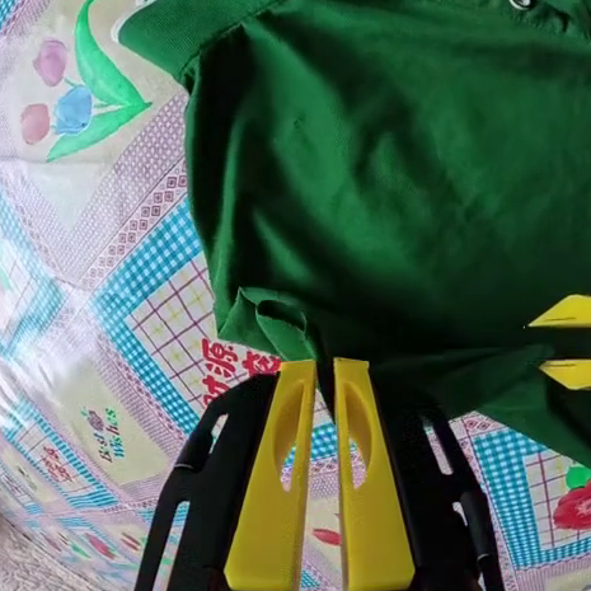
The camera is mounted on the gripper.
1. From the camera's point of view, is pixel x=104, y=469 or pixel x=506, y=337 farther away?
Pixel x=104, y=469 is deeper.
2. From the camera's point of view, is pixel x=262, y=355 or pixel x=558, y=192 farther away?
Pixel x=262, y=355 is deeper.
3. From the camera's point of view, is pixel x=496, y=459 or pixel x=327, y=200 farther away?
Pixel x=496, y=459 is deeper.
